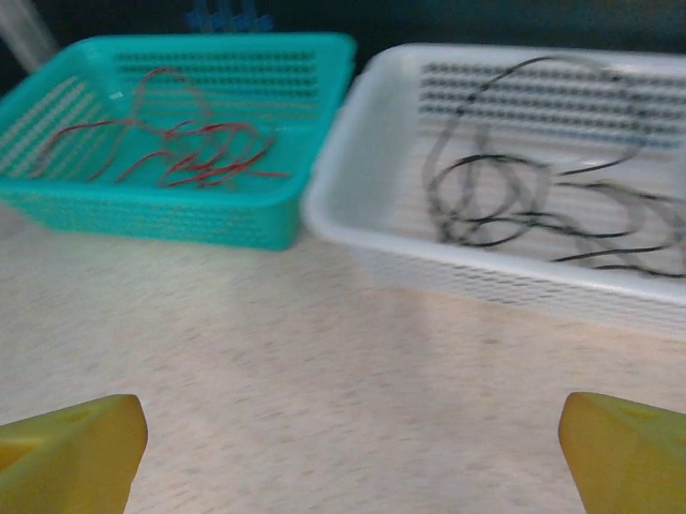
**From where the camera sits, does the surface at (x=360, y=21) lie nearer than the white basket at pixel (x=354, y=205)?
[a] No [b] Yes**
a

**How far back from the lens is the surface at (x=660, y=191)?
[a] 782 mm [b] 403 mm [c] 1520 mm [d] 2951 mm**
b

**What depth would a depth sensor at the camera report for the surface at (x=361, y=398)?
[a] 316 mm [b] 571 mm**
a

